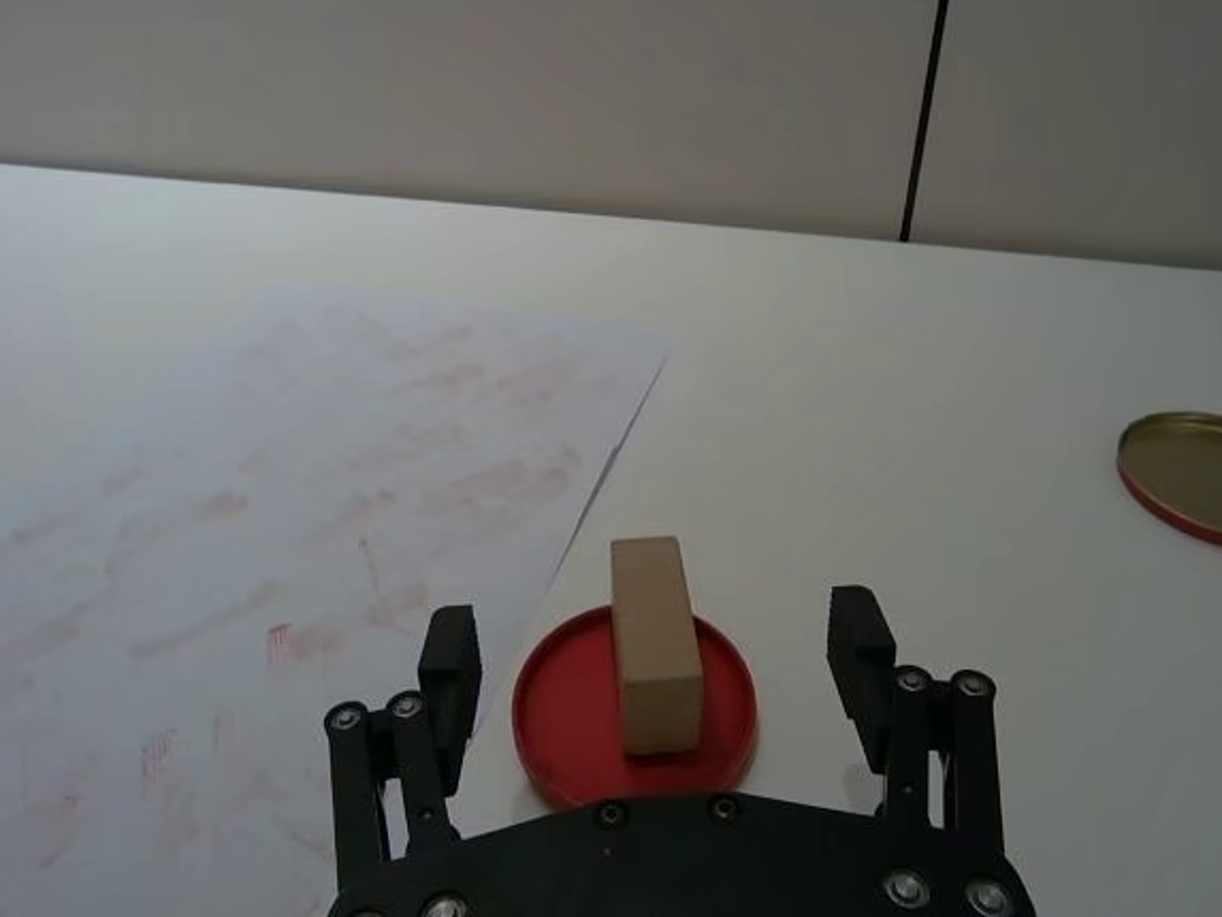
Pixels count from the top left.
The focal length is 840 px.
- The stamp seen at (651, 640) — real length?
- 5.4 centimeters
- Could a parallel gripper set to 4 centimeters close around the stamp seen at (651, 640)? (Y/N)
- Y
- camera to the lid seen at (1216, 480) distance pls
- 28.3 centimeters
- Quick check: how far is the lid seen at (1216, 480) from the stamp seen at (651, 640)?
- 21.4 centimeters
